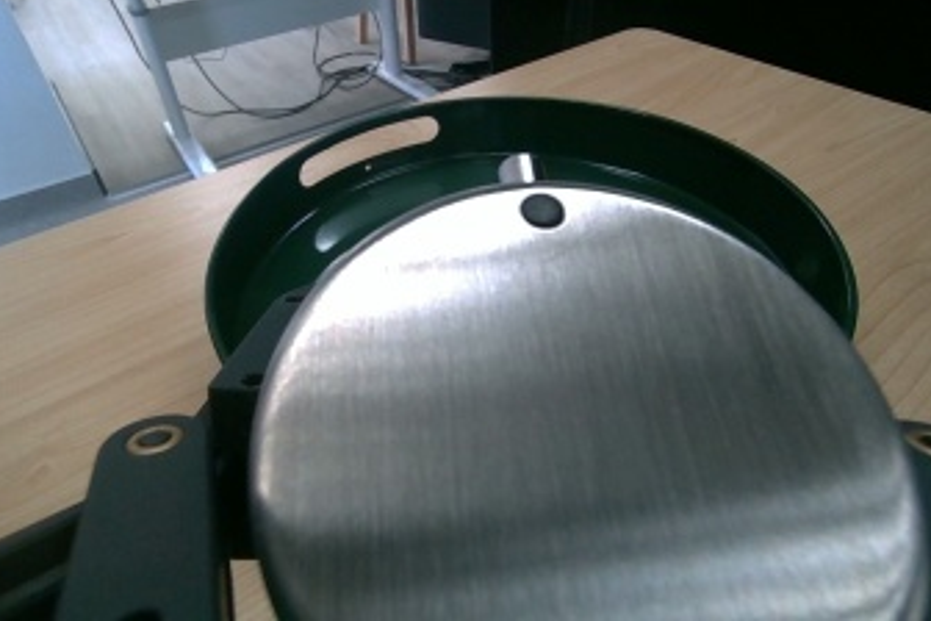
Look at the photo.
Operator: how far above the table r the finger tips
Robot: 143 millimetres
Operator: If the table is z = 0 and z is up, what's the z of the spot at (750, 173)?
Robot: 40 millimetres
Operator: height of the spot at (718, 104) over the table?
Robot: 0 millimetres
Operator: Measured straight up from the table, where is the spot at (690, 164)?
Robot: 27 millimetres
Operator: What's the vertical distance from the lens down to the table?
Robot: 222 millimetres
